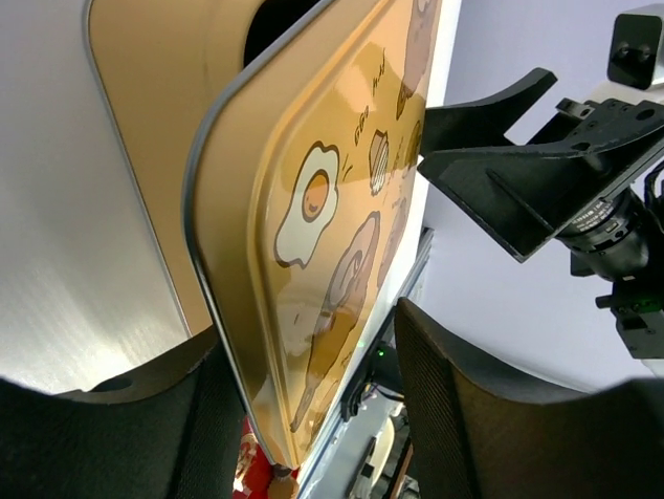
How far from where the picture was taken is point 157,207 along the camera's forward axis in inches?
6.09

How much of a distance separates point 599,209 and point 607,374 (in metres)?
0.739

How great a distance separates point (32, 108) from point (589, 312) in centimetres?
88.4

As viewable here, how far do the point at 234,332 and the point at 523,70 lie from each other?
0.649 meters

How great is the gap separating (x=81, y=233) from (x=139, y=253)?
1.10 inches

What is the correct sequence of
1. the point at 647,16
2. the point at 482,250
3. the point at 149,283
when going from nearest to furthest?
the point at 149,283 → the point at 647,16 → the point at 482,250

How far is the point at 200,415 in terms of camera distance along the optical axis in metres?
0.071

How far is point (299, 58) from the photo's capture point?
8.0 centimetres

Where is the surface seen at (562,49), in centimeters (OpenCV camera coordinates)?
(31.4, -27.1, 55.2)

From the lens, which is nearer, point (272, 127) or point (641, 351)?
point (272, 127)

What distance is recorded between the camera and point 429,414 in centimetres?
8.2

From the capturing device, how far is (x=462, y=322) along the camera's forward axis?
0.936 m

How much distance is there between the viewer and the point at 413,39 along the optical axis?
0.142 metres

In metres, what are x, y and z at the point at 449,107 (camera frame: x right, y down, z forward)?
(0.084, -0.101, 0.292)

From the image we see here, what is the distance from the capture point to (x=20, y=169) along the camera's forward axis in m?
0.114

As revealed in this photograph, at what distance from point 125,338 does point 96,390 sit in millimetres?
144

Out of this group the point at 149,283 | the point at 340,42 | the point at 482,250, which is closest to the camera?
the point at 340,42

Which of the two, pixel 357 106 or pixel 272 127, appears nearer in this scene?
pixel 272 127

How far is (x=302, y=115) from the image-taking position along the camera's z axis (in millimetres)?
74

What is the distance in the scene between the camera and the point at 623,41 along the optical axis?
9.97 inches

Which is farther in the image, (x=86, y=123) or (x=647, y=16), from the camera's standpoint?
(x=647, y=16)

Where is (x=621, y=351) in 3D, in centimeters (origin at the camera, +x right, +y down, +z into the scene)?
(56.7, 20.0, 79.3)

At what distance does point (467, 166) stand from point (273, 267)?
166mm
